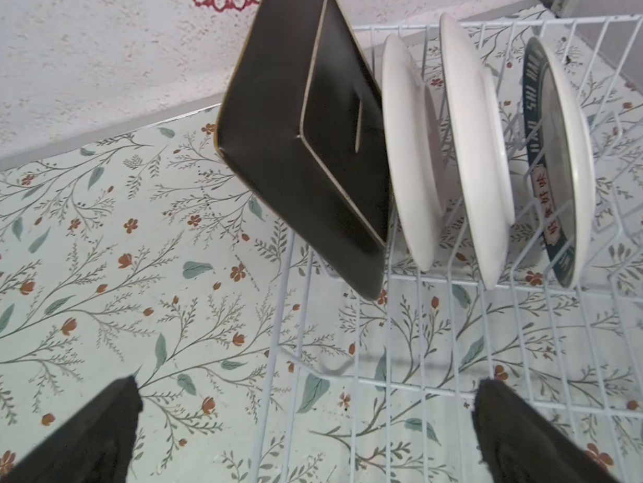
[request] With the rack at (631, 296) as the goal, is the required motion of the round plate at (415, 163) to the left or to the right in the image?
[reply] right
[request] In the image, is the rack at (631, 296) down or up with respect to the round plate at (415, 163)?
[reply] down
